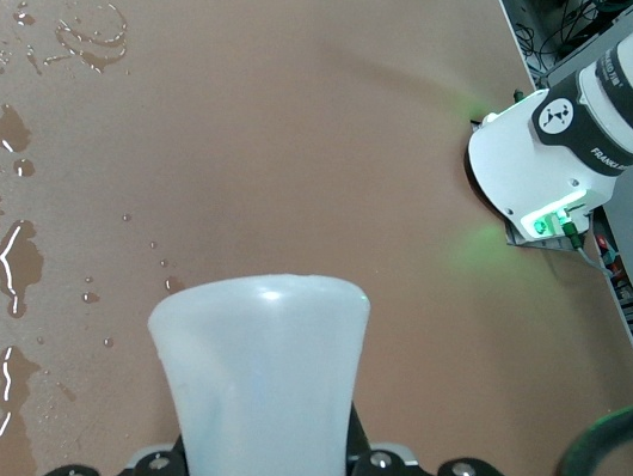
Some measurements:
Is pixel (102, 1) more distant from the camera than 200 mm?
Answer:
Yes.
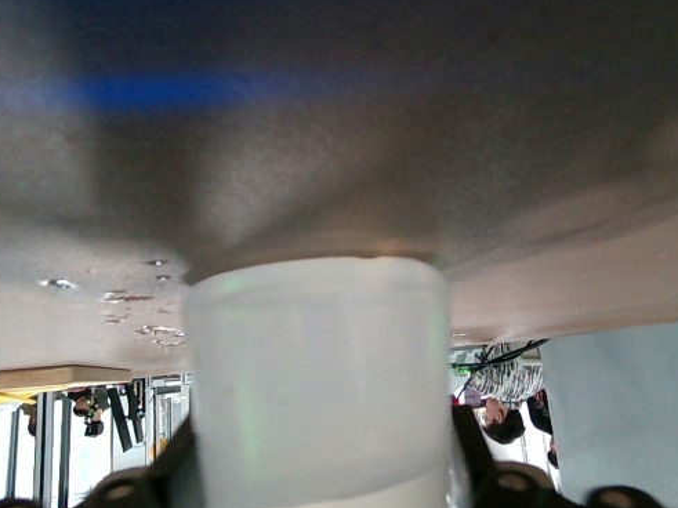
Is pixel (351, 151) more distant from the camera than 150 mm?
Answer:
No.
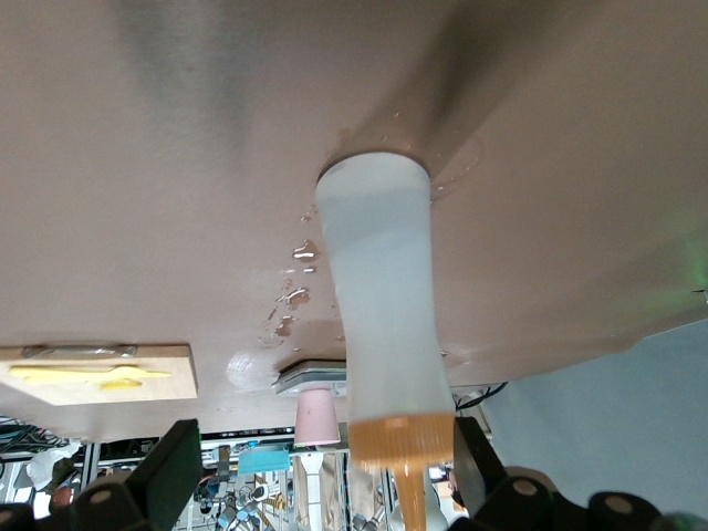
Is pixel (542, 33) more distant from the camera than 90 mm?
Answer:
Yes.
